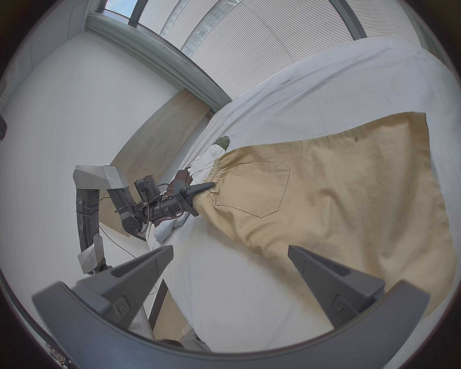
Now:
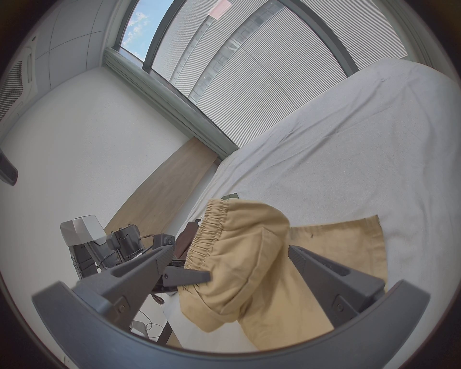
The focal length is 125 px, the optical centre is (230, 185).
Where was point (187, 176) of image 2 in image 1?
[178, 128]
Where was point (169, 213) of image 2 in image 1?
[160, 166]
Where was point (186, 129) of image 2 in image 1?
[176, 81]
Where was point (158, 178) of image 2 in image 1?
[147, 132]
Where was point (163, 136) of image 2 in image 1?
[151, 89]
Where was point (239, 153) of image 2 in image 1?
[233, 104]
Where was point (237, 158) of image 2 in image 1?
[231, 108]
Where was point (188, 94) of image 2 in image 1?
[179, 47]
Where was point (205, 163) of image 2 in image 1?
[197, 116]
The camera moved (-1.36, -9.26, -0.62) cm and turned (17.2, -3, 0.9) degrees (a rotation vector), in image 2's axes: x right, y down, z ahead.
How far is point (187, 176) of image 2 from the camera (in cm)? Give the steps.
In image 1: (178, 128)
Lens distortion: too large to triangulate
Depth ≈ 119.6 cm
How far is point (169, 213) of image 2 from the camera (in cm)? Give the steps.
In image 1: (160, 166)
Lens distortion: too large to triangulate
Depth ≈ 96.9 cm
